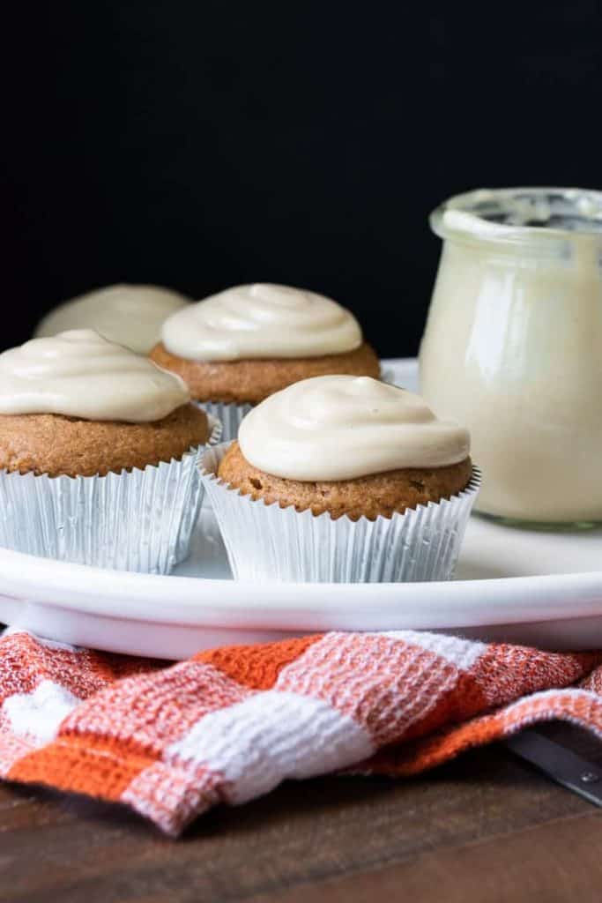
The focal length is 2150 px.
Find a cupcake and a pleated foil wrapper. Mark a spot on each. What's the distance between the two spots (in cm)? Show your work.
Cupcake: pixel (342, 487), depth ≈ 54.0 cm
Pleated foil wrapper: pixel (336, 540), depth ≈ 54.5 cm
Difference in the image plane ≈ 1.4 cm
Depth difference = 54.5 − 54.0 = 0.5 cm
Distance = √(difference in the image plane² + depth difference²) = √(1.4² + 0.5²) = 1.5 cm
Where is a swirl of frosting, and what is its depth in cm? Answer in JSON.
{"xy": [346, 431], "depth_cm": 53.6}
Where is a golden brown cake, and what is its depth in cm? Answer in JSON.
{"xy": [348, 490], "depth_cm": 53.9}
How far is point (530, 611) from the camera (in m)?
0.52
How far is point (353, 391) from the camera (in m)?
0.55
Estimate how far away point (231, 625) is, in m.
0.52
